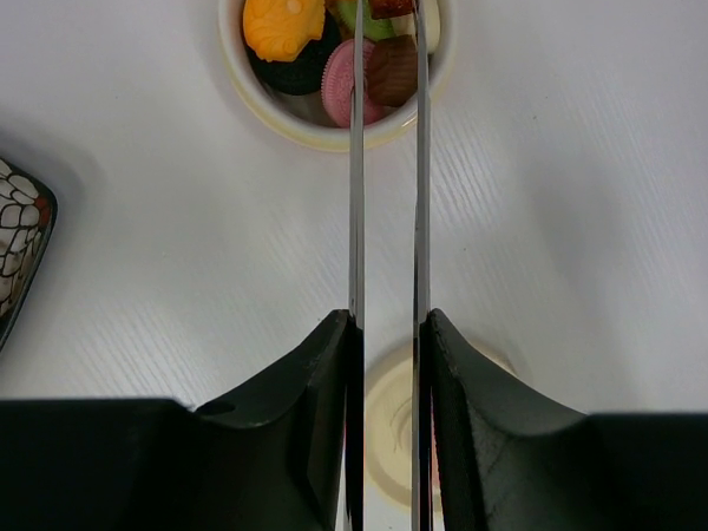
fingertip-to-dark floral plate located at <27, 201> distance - 8.2 inches
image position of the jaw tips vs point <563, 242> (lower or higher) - lower
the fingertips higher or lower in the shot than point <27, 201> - lower
